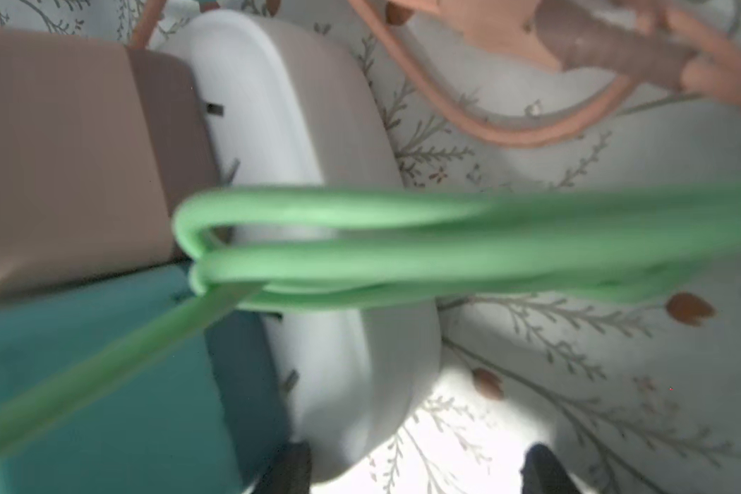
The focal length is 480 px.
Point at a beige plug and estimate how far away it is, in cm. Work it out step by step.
Location: (34, 146)
Edges: (13, 30), (56, 285)
Size in pixels = sqrt((56 - 13)^2 + (285 - 30)^2) = 259 px
Physical size: about 3.9 cm
Depth = focal length * physical size / size in pixels = 480 * 3.9 / 259 = 7.2 cm
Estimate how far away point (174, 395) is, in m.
0.08
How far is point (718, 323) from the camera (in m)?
0.08
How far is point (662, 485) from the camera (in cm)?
9.0
